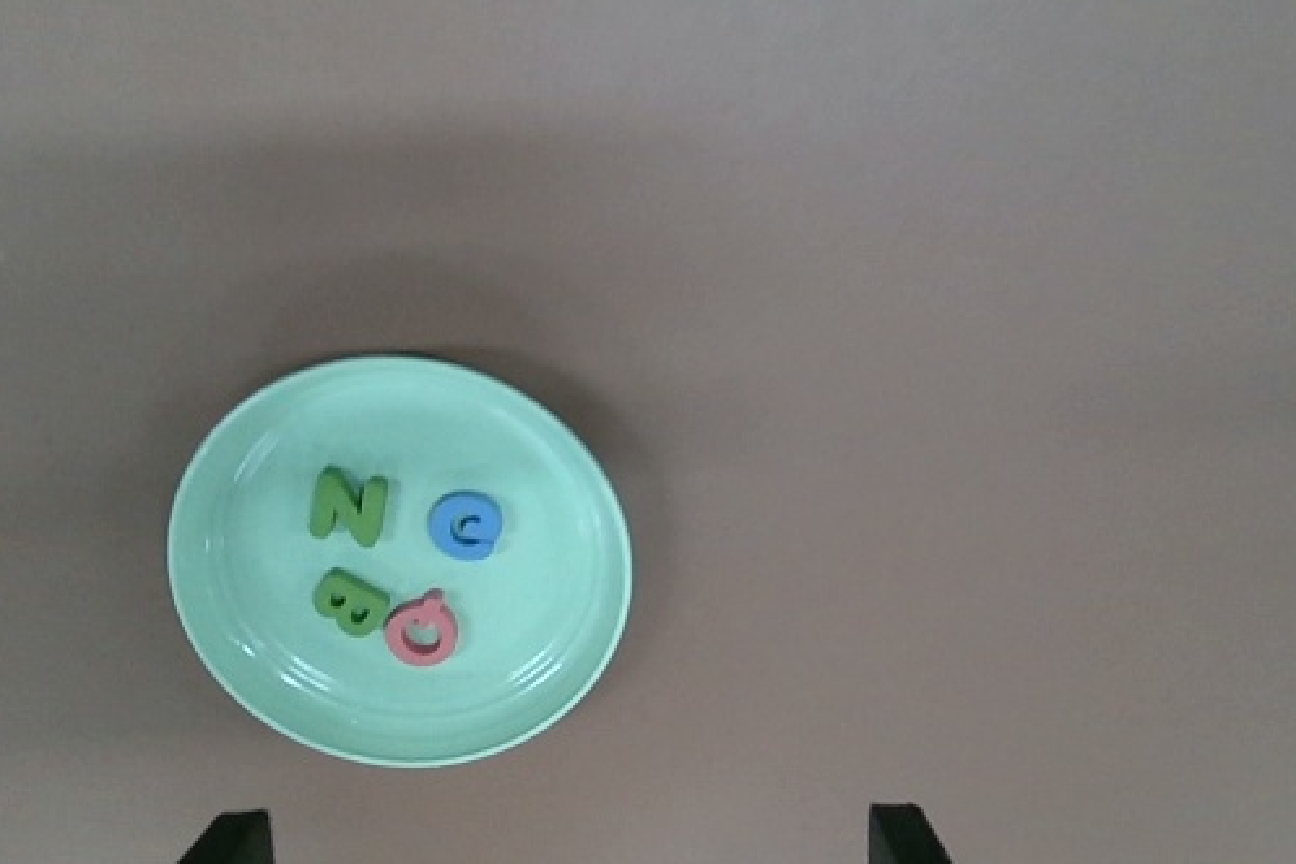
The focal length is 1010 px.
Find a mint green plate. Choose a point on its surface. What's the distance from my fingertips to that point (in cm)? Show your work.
Where the fingertips would meet: pixel (571, 823), depth ≈ 16.4 cm
Mint green plate: pixel (428, 425), depth ≈ 43.2 cm
Forward = object depth − fingertip depth = 43.2 − 16.4 = 26.8 cm
Right of the fingertips ≈ -7.9 cm
Down from the fingertips ≈ -7.3 cm
Distance = √(forward² + right² + down²) = √(26.8² + (-7.9)² + (-7.3)²) = 28.9 cm
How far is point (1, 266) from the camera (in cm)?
40.5
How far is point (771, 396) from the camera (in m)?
0.44
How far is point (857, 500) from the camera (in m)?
0.46
